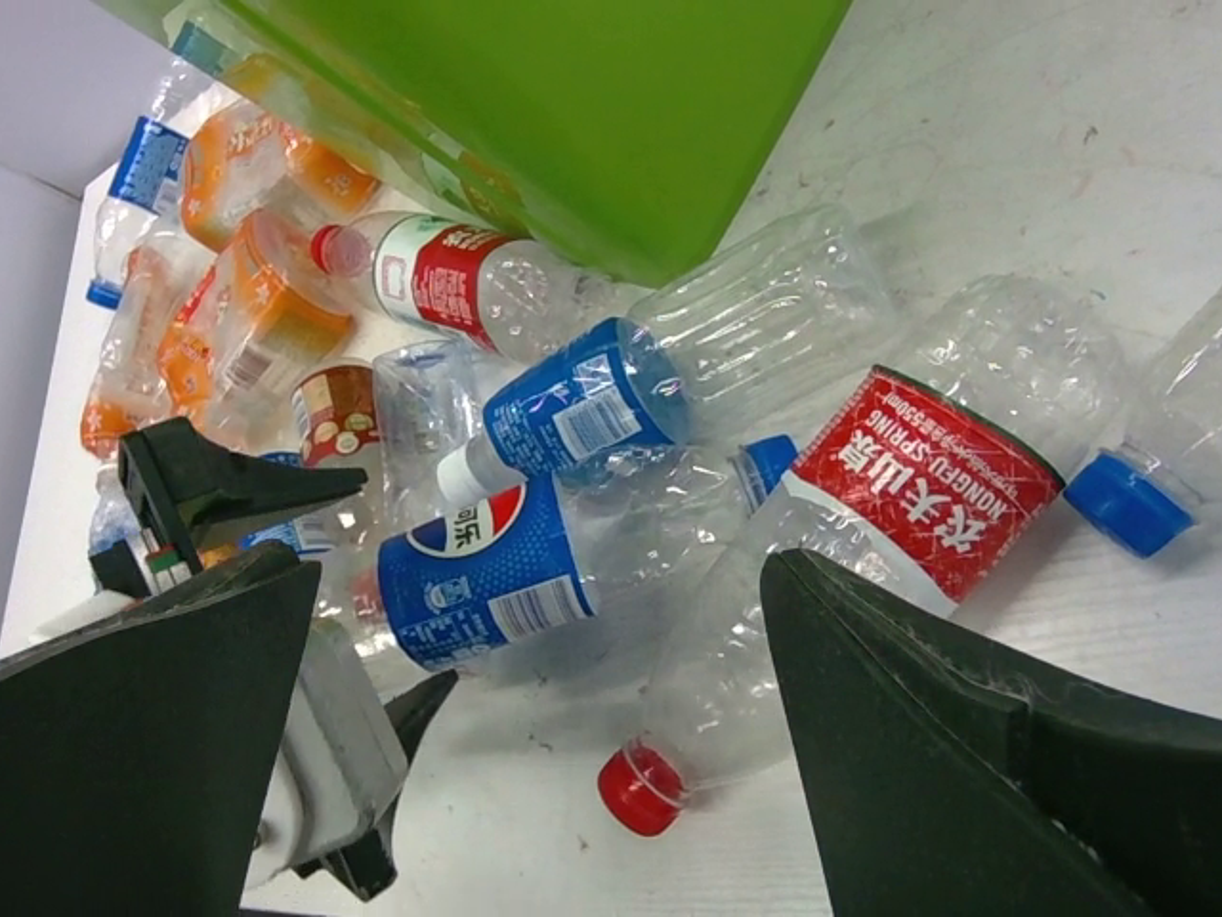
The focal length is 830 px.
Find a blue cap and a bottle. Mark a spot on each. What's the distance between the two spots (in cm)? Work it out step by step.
Blue cap: at (1114, 497), depth ≈ 24.2 cm
Bottle: at (923, 478), depth ≈ 25.4 cm
Gap in the image plane ≈ 5.2 cm
Depth gap = 25.4 - 24.2 = 1.2 cm
Straight-line distance = √(gap in the image plane² + depth gap²) = √(5.2² + 1.2²) = 5.3 cm
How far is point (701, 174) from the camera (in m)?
0.361
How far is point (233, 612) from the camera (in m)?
0.115
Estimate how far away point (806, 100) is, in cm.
38.5
